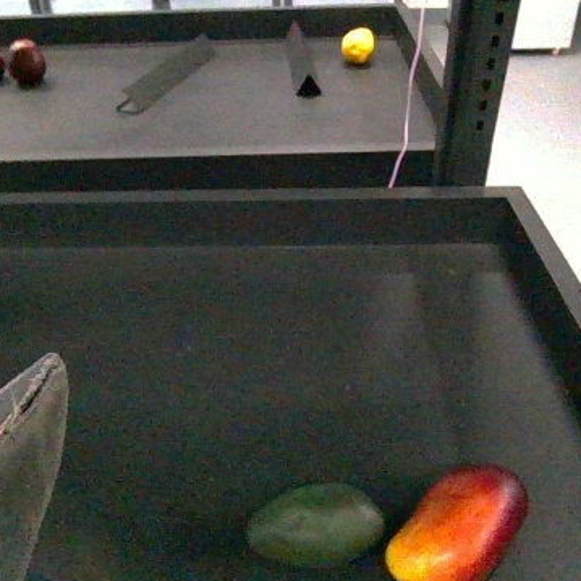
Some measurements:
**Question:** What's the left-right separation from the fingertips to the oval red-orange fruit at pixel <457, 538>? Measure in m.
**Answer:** Just about 0.115 m to the right.

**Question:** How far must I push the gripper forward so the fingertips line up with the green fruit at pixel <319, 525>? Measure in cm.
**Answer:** 21.8 cm in the pointing direction.

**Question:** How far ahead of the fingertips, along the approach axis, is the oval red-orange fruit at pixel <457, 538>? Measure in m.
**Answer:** About 0.206 m along the axis.

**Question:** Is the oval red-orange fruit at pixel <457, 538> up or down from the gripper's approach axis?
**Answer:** You'd move down.

